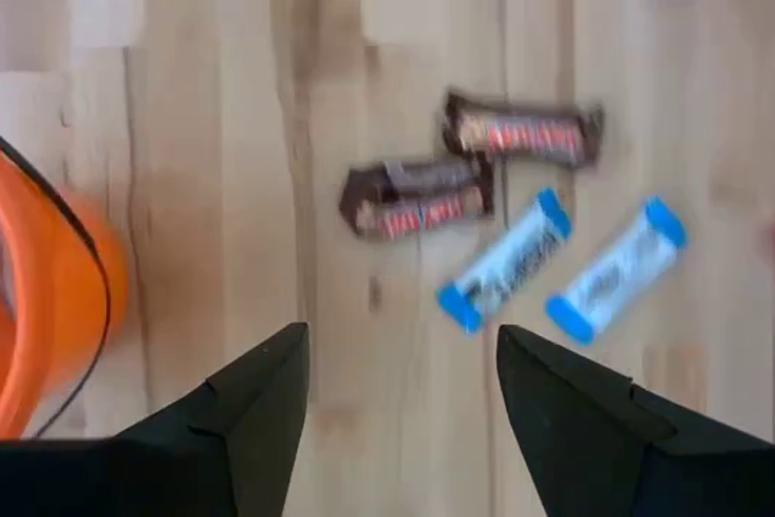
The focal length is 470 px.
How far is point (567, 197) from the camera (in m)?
0.290
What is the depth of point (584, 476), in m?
0.072
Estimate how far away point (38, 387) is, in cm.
15.4
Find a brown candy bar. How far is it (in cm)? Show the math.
Position in the image: (504, 129)
Opposite edges: (445, 123), (602, 139)
Apparent size = √((602 − 445)² + (139 − 123)²) = 158 px
Actual size ≈ 9.5 cm
Distance = focal length × actual size ÷ apparent size = 470 × 9.5 ÷ 158 = 28.3 cm
